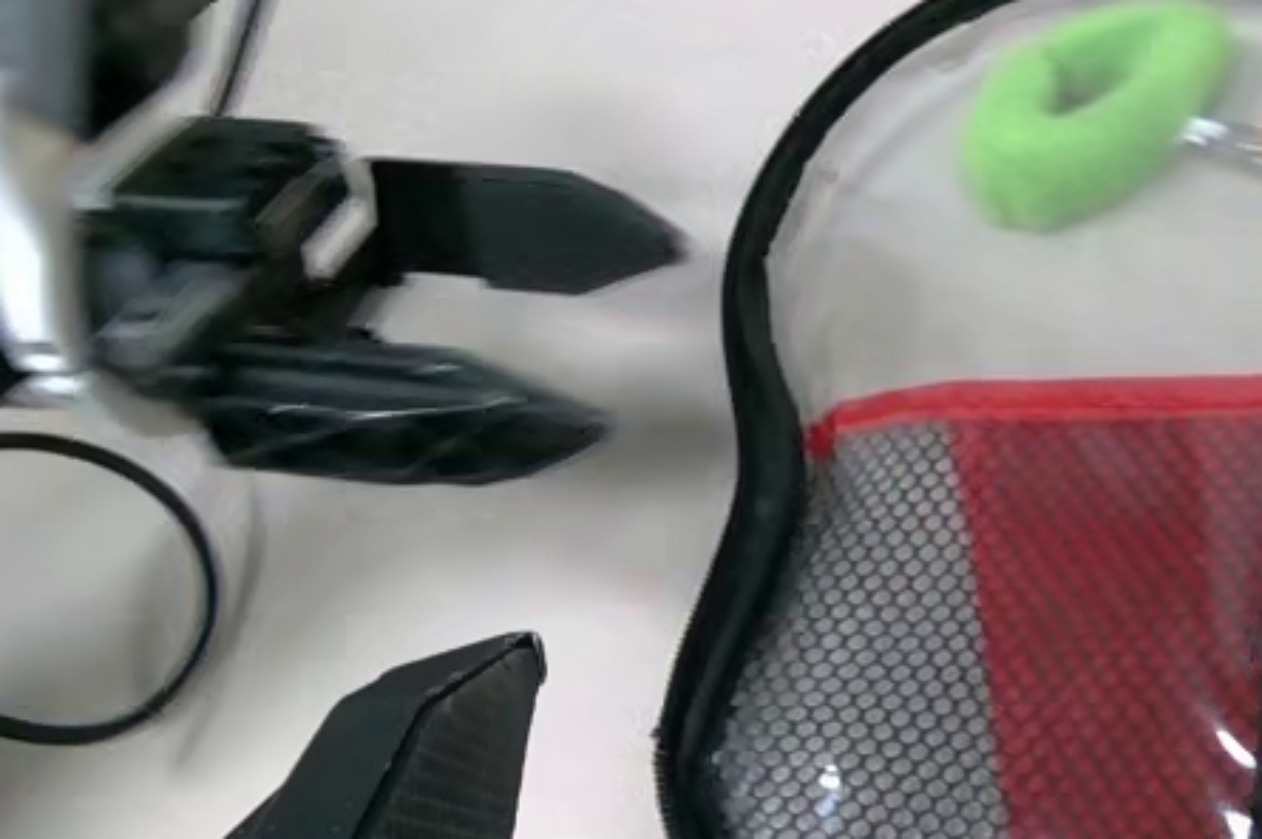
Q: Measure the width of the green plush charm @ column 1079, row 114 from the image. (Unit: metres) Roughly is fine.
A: 0.07m
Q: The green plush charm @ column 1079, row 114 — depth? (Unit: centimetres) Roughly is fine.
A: 27cm
